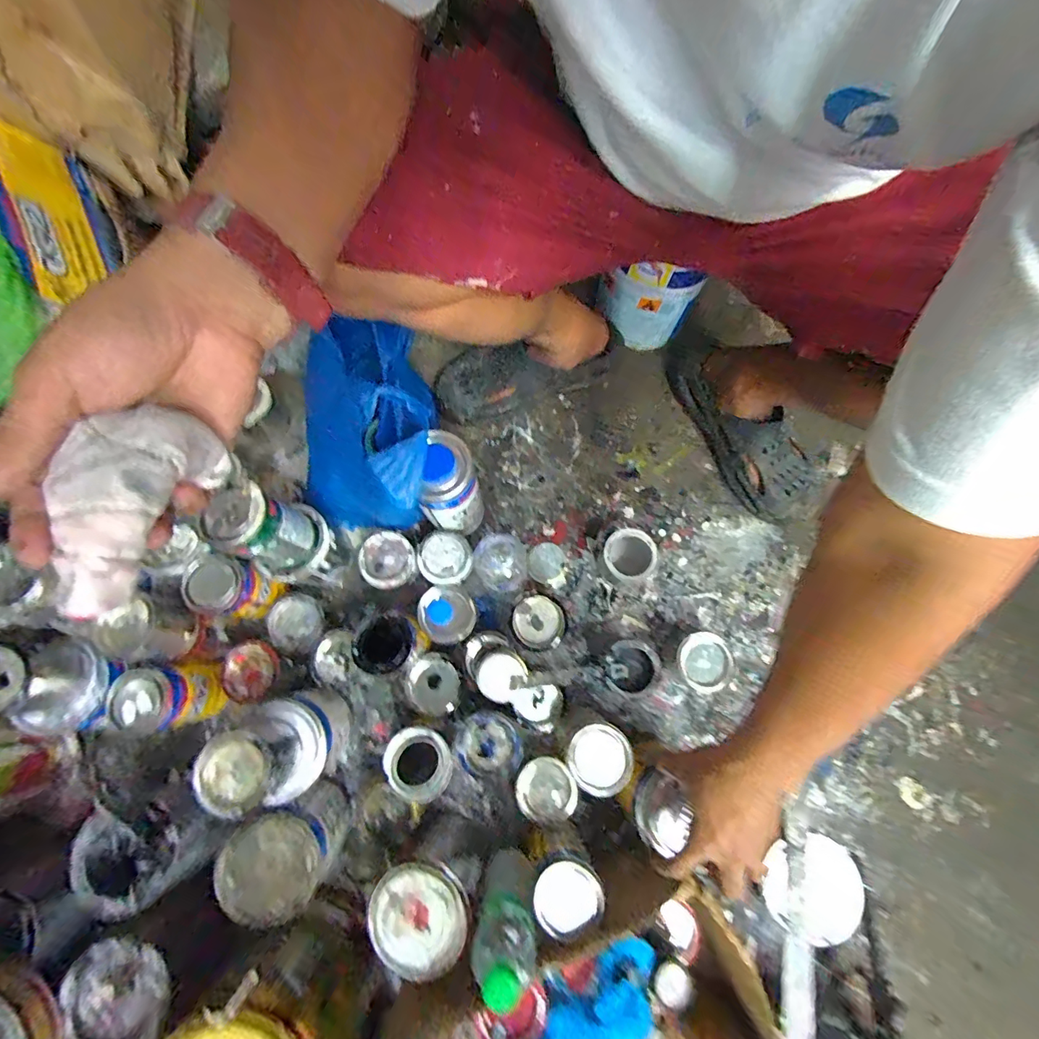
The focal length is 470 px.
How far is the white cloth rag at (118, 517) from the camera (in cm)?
21.9
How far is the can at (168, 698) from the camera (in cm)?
57.3
